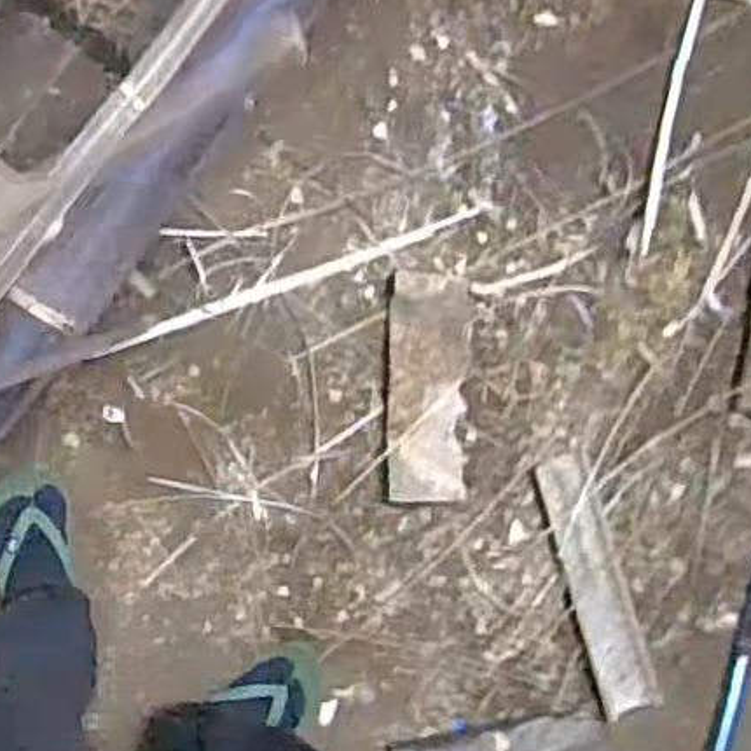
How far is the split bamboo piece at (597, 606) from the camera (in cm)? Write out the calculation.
Opposite edges: (557, 456), (634, 712)
Real size ≈ 36.4 cm
Size in the image = √((634 − 557)² + (712 − 456)²) = 267 px
Focal length ≈ 1060 px
Depth = focal length × real size / size in the image = 1060 × 36.4 / 267 = 144.5 cm
